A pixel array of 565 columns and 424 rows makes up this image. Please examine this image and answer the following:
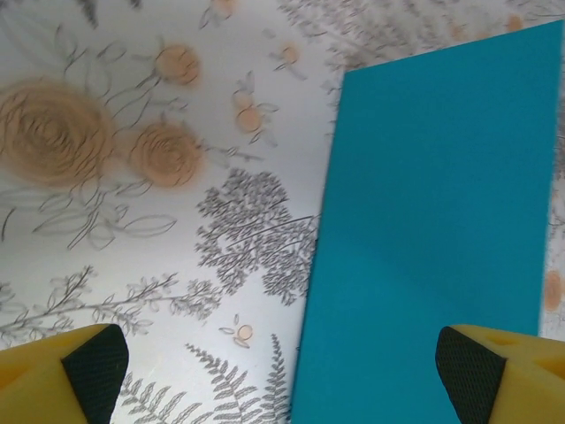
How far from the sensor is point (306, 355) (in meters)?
0.18

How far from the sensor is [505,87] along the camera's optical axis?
13.6 centimetres

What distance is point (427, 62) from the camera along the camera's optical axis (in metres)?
0.16

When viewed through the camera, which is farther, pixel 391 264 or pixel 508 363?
pixel 391 264

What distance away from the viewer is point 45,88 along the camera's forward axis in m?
0.13

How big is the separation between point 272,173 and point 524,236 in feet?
0.36

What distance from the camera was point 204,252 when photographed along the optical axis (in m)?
0.16

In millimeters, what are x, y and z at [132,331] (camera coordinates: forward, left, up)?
(142, 62, -49)

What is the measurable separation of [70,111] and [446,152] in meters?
0.15

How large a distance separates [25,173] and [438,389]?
17.4 cm

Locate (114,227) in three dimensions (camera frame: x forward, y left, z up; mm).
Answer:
(138, 67, -6)

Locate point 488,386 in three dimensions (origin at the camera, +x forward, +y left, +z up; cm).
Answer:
(8.0, -4.8, -4.1)

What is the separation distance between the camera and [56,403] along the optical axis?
0.07 metres

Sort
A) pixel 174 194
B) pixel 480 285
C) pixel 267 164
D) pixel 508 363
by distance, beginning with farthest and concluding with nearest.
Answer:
pixel 267 164, pixel 174 194, pixel 480 285, pixel 508 363

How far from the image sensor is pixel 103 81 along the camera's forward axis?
13.5cm

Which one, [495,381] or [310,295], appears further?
[310,295]

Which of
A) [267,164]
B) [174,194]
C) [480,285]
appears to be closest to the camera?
[480,285]

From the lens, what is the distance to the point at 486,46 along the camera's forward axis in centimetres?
14.4

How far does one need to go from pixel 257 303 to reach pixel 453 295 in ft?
0.29

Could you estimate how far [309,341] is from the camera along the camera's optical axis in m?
0.18

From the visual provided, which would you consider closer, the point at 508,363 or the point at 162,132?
the point at 508,363

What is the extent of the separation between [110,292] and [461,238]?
142 millimetres

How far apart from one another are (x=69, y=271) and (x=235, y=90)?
104 millimetres
